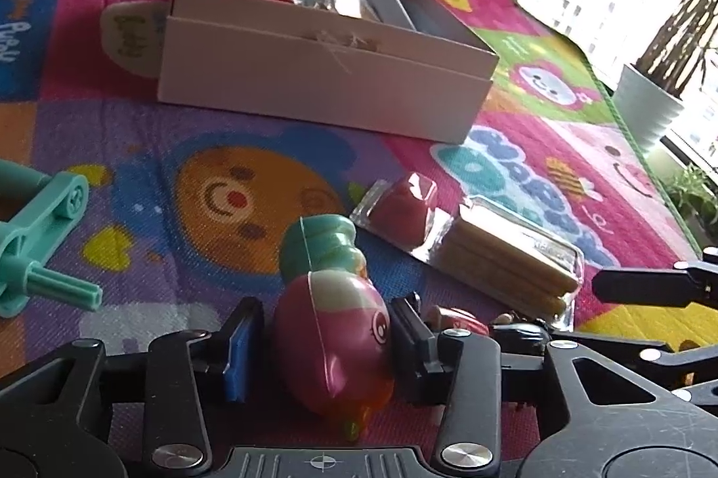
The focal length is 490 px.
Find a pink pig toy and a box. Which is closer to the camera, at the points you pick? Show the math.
Pink pig toy: at (332, 319), depth ≈ 12.0 cm
Box: at (233, 53), depth ≈ 25.1 cm
Compare the depths: 12.0 < 25.1
Closer to the camera: pink pig toy
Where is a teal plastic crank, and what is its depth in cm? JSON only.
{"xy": [8, 254], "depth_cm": 13.1}
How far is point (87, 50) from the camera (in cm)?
29.0
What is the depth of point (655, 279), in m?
0.195
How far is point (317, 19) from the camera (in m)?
0.248
